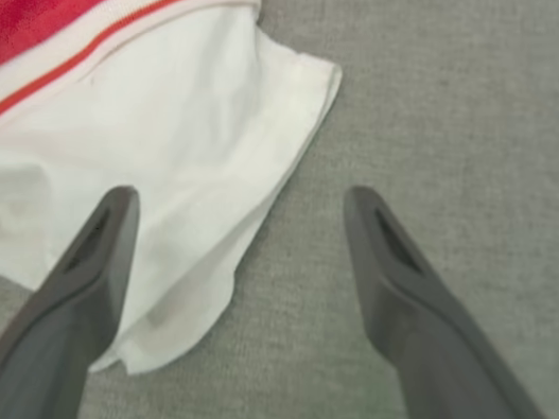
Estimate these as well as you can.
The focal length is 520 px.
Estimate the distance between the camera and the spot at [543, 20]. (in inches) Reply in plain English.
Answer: The spot at [543, 20] has a depth from the camera of 7.8 inches.
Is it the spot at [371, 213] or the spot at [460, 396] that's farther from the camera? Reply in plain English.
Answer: Of the spot at [371, 213] and the spot at [460, 396], the camera is farther from the spot at [371, 213].
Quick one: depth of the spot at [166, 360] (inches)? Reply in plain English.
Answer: The range from the camera to the spot at [166, 360] is 5.6 inches.
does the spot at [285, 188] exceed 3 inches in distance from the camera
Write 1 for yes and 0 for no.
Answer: 1
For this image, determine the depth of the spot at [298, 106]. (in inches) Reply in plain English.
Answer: In this image, the depth of the spot at [298, 106] is roughly 6.6 inches.
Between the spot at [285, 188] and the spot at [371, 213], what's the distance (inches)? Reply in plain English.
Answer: The distance separating the spot at [285, 188] and the spot at [371, 213] is roughly 2.7 inches.
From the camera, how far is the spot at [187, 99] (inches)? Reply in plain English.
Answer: From the viewpoint of this photo, the spot at [187, 99] is 6.1 inches away.
